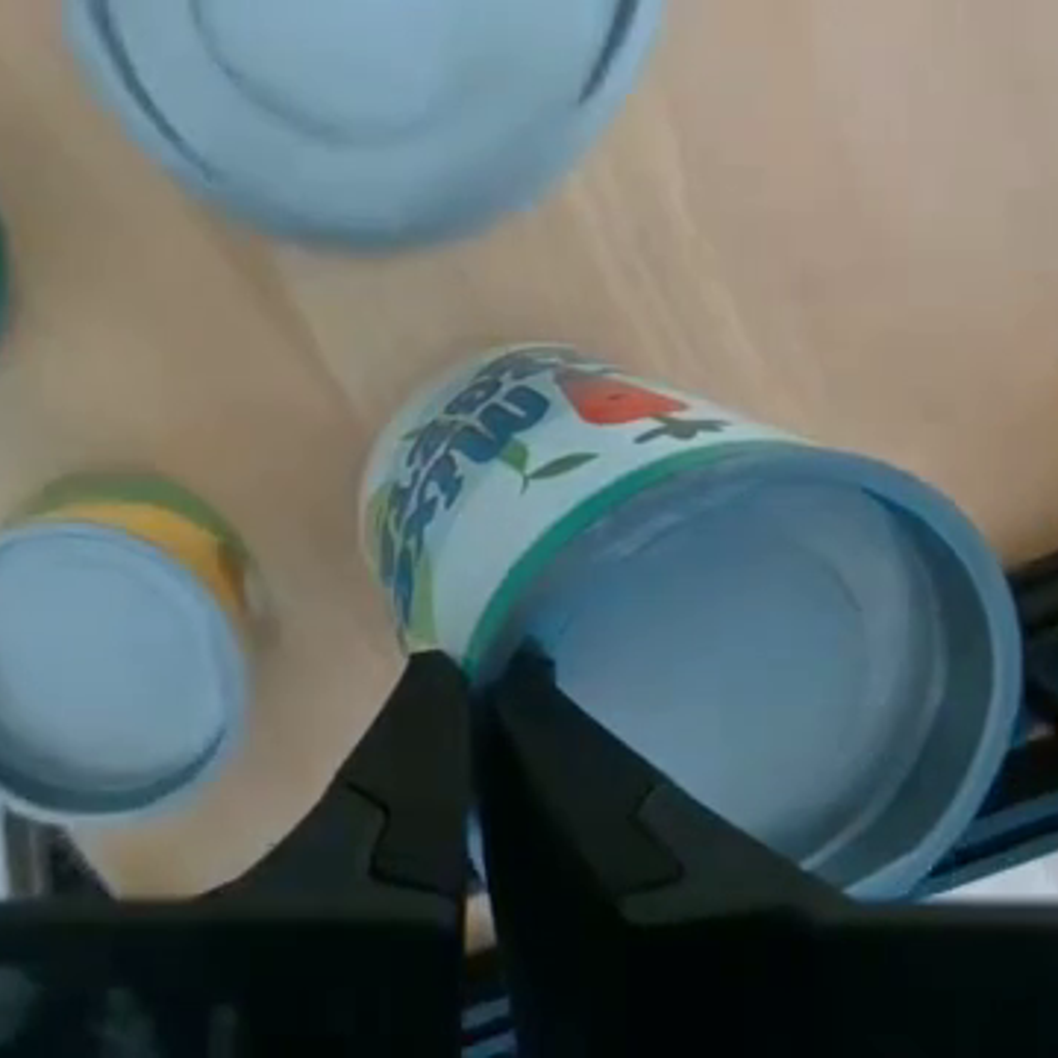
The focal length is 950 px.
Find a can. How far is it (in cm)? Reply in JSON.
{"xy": [747, 583], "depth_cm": 11.0}
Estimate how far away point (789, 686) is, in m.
0.116
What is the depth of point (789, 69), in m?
0.214
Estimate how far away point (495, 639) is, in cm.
9.6
